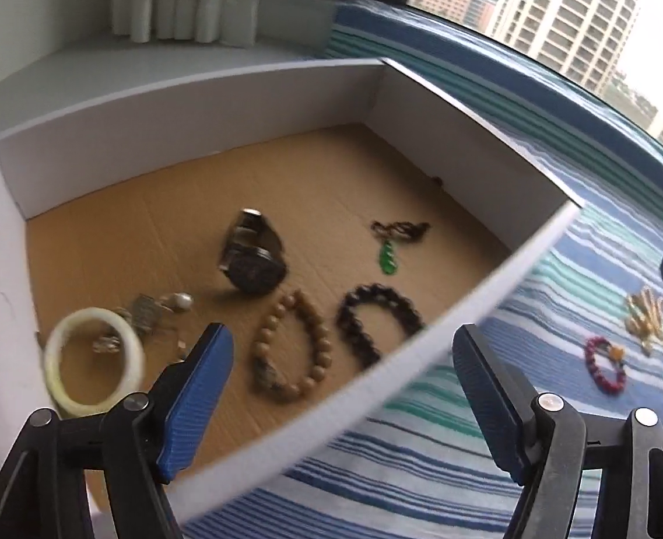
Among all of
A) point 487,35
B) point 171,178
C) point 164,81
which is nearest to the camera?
point 164,81

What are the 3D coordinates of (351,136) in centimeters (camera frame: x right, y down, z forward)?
(2.5, -17.2, 44.6)

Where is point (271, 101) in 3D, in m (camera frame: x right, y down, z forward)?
(-0.067, -0.182, 0.359)

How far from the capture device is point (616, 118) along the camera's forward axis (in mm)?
580

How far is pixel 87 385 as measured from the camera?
0.20 meters

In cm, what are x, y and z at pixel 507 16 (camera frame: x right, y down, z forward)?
(39.9, -56.1, 58.9)

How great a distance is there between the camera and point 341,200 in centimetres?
36.5

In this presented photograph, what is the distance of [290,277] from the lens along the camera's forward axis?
0.29m

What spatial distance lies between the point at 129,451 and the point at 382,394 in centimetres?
10.9

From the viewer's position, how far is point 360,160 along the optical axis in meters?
0.42

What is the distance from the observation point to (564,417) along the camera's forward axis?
0.07m

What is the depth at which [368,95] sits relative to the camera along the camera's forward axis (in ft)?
1.43

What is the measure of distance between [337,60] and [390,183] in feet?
0.53

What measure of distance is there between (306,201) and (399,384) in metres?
0.24

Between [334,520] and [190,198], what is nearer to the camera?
[334,520]

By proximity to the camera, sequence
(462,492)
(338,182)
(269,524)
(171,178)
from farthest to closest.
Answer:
(338,182), (171,178), (462,492), (269,524)

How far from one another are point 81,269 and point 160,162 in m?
0.14

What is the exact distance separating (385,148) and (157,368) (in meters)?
0.37

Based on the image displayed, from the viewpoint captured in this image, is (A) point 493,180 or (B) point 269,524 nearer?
(B) point 269,524

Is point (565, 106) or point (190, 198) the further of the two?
point (565, 106)

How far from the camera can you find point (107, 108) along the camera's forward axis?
0.25 m

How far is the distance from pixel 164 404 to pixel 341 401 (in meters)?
0.08

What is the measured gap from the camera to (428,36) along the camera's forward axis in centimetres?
56.4
